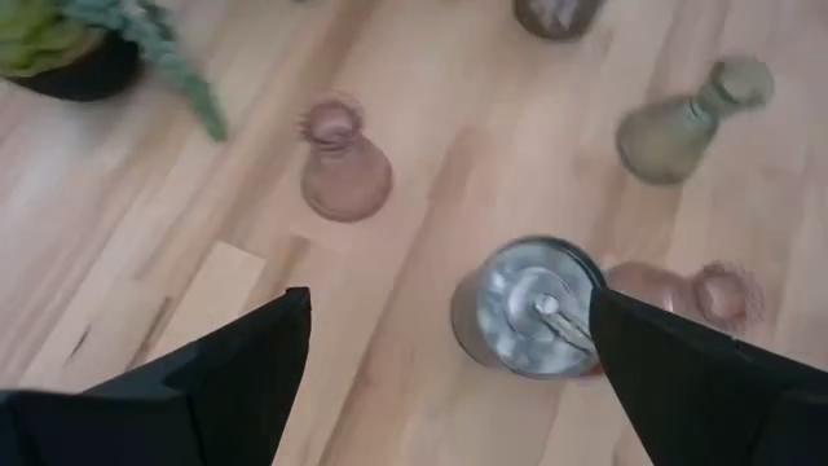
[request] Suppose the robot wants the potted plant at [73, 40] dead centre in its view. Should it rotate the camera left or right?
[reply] left
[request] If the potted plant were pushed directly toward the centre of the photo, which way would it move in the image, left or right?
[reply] right
